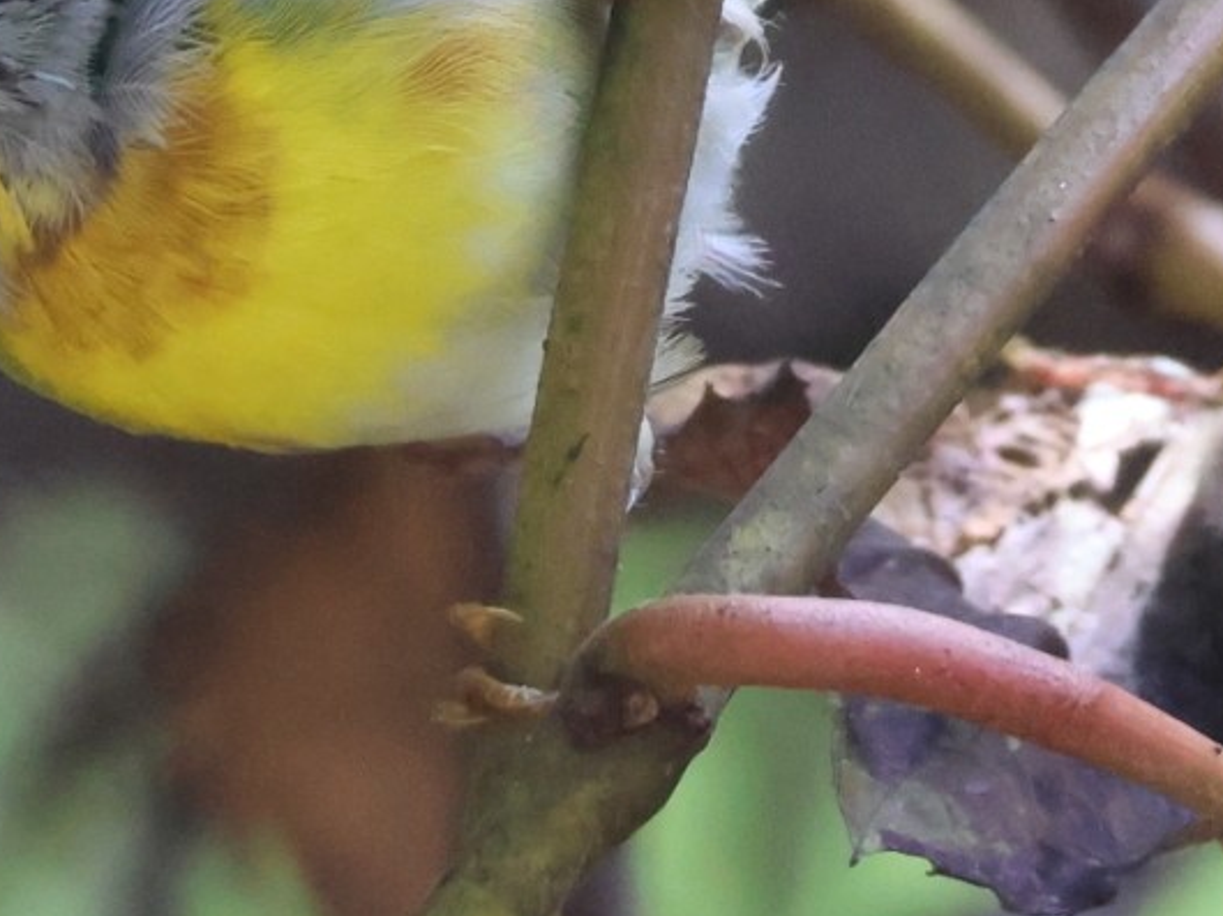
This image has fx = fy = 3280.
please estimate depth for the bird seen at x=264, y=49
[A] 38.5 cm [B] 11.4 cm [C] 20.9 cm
[C] 20.9 cm
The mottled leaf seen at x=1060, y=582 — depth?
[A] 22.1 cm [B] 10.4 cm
[A] 22.1 cm
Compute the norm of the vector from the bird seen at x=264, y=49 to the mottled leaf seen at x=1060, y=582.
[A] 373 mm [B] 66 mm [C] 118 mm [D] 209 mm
[B] 66 mm
